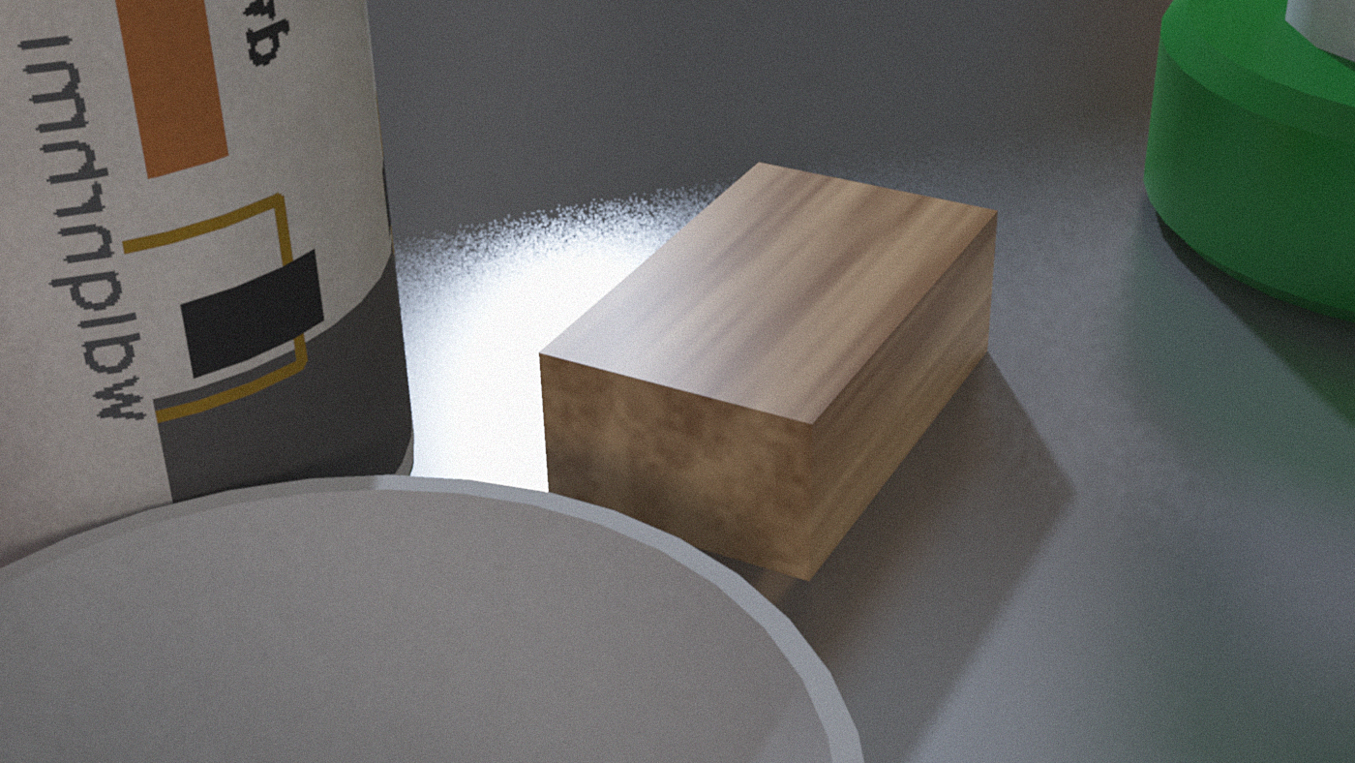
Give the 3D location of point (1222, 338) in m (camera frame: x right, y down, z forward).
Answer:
(0.084, -0.007, 0.292)

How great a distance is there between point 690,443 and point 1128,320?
0.091 meters

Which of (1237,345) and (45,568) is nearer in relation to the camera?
(45,568)

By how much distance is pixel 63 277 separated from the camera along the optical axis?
0.203 meters

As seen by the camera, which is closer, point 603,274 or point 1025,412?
point 1025,412

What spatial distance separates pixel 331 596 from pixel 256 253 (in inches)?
1.60

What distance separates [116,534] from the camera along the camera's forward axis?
21.4 cm

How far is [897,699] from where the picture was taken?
0.222 metres

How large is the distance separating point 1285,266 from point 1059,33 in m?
0.124

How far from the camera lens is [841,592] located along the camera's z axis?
9.45 inches

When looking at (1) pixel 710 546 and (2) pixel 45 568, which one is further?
(1) pixel 710 546

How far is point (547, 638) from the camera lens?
0.702 ft

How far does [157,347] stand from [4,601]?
32mm

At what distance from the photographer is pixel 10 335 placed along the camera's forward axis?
20.5cm

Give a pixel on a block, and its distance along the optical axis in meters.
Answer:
(770, 364), 0.242 meters

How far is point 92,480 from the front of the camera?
216 mm

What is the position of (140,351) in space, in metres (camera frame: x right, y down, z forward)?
(-0.060, -0.003, 0.210)

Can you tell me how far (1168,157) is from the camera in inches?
12.35
